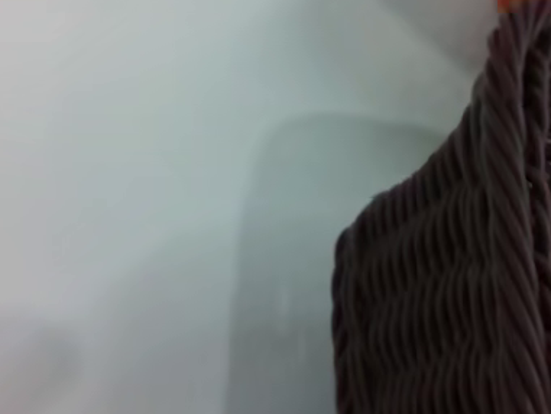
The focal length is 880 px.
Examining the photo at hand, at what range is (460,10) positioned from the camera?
48.1 centimetres

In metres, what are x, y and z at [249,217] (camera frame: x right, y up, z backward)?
(-0.011, -0.005, -0.389)

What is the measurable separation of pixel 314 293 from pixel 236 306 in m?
0.03

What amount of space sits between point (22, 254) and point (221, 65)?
0.13 metres

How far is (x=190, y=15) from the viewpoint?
43.9cm

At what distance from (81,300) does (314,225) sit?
10.5 cm

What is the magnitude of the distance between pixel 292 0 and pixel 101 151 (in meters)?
0.13

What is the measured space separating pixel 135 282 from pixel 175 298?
0.059 feet

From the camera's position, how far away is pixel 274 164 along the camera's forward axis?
0.40 m

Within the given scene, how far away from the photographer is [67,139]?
39.6 cm

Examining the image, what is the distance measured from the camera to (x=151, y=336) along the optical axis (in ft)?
1.17

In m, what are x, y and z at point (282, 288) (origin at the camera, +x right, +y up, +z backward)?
(0.003, -0.035, -0.375)

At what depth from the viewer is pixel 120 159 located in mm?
393

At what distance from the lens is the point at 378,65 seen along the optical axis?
44.6 centimetres

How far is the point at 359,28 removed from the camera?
1.492 feet

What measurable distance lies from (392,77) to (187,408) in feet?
0.65

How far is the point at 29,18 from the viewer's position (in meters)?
0.43

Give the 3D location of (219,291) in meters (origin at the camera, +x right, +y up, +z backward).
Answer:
(-0.023, -0.035, -0.370)
